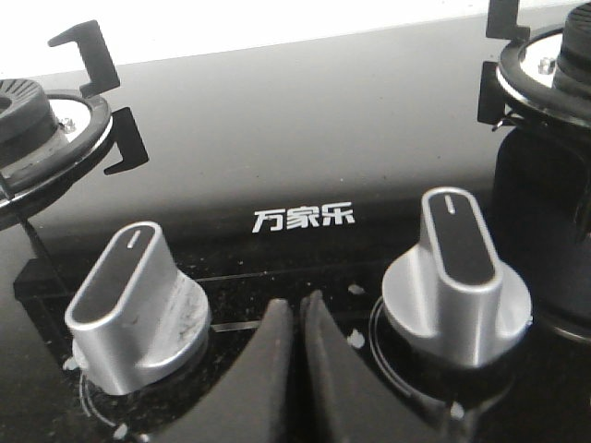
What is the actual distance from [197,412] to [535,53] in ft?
1.067

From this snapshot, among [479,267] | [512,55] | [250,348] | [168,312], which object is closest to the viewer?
[250,348]

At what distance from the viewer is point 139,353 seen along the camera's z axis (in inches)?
4.93

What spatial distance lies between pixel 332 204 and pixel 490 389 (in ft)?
0.356

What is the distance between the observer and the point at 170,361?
0.421 feet

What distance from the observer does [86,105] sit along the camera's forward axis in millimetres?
345

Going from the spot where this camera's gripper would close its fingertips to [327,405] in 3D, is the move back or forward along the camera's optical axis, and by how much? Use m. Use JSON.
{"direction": "back", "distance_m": 0.047}

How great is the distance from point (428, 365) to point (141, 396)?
0.301 feet

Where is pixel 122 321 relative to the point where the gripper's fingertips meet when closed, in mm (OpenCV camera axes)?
(-45, -2, 2)

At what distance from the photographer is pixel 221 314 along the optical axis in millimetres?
172

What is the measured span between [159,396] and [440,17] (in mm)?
466

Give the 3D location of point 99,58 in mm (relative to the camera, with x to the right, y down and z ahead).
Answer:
(-147, -108, 343)

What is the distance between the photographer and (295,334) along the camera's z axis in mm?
99

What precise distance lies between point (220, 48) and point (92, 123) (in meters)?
0.254

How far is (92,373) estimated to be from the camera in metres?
0.127

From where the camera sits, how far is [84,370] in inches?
5.10

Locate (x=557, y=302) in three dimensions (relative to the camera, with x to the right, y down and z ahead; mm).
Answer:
(90, 34, 159)

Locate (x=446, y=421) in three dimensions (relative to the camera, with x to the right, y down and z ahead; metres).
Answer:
(0.042, 0.062, 0.130)

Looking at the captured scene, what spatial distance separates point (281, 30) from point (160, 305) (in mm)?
453

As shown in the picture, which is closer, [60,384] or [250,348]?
[250,348]

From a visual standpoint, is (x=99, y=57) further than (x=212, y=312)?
Yes

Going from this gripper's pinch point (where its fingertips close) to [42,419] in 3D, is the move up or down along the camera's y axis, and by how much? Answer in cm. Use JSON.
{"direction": "down", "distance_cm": 3.6}

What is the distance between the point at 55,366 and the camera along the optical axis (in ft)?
0.531

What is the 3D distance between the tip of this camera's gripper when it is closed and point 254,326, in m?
0.052

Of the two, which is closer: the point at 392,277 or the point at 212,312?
the point at 392,277

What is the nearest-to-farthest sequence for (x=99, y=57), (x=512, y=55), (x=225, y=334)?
(x=225, y=334), (x=512, y=55), (x=99, y=57)

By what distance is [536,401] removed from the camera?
0.433 feet
